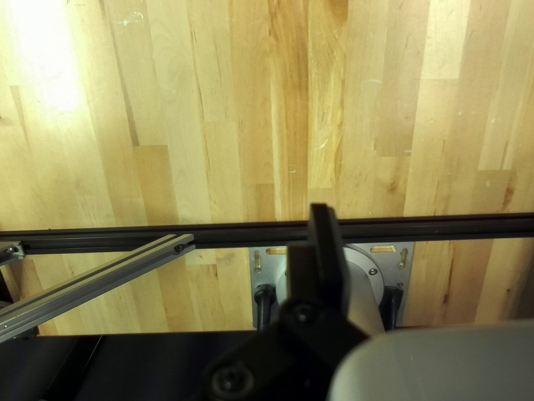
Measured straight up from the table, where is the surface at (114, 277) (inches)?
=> 3.4
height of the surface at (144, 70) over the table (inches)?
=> 0.0
